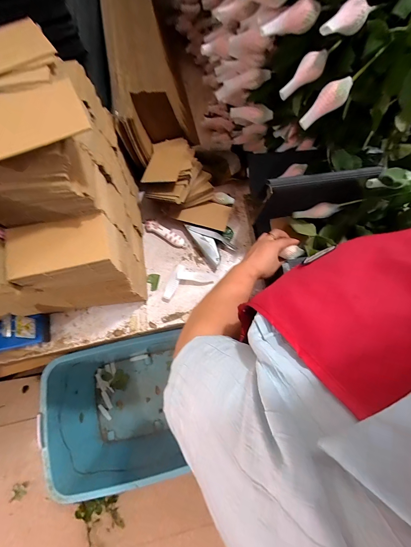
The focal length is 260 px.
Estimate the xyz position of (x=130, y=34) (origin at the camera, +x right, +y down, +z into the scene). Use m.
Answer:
(-0.153, -0.486, 0.524)

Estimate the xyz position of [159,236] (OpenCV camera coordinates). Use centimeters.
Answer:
(-11.7, -9.4, 65.3)

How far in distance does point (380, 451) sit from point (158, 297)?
53.4 centimetres

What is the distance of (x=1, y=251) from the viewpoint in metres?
0.370

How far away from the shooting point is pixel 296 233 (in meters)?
0.569

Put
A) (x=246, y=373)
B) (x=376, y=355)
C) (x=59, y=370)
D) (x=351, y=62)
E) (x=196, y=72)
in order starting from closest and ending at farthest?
(x=376, y=355)
(x=246, y=373)
(x=351, y=62)
(x=196, y=72)
(x=59, y=370)

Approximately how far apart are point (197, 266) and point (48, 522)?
1505mm

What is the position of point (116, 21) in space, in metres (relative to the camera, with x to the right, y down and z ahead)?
(-0.178, -0.503, 0.513)

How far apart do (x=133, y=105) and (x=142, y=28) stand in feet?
0.577

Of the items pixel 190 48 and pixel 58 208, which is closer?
pixel 58 208

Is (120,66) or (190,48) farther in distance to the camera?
(190,48)

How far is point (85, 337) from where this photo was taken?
0.572 metres

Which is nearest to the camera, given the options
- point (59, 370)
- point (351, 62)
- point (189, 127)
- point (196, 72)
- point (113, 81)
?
point (351, 62)

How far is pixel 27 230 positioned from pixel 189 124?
508 millimetres

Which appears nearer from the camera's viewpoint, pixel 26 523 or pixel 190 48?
pixel 190 48

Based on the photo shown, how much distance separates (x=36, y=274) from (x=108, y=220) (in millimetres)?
130

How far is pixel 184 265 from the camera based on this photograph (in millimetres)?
630

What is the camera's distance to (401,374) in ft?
0.443

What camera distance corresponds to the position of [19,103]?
30.1cm

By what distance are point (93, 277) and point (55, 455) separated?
0.917 metres

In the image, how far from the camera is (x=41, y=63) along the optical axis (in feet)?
1.043

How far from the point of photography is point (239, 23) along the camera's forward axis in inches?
18.05

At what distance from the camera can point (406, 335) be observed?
0.504 ft
